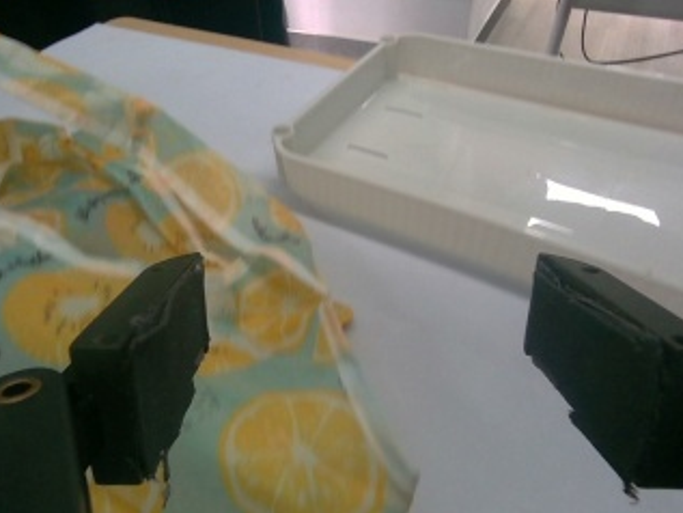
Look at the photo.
(1) depth of the spot at (244, 147) relative to the spot at (406, 442), how much more
Use a full sentence.
Solution: The spot at (244, 147) is more remote from the camera than the spot at (406, 442) by 165 mm.
(2) Distance from camera to the spot at (535, 72) minus distance to the spot at (261, 401): what is it? Use a full sentence.
Solution: Measured from the camera, the spot at (535, 72) sits behind the spot at (261, 401) by 230 mm.
(3) 100 mm — is the spot at (479, 324) closer than that to the camera? Yes or no?
Solution: no
(4) What is the distance between the camera and the spot at (623, 35)? Use a full sentence.
Solution: In this image, the depth of the spot at (623, 35) is roughly 1877 mm.
(5) How distant is the spot at (283, 451) from the spot at (244, 147)? Use a full sentence.
Solution: A straight line from the spot at (244, 147) to the spot at (283, 451) would be 290 mm long.
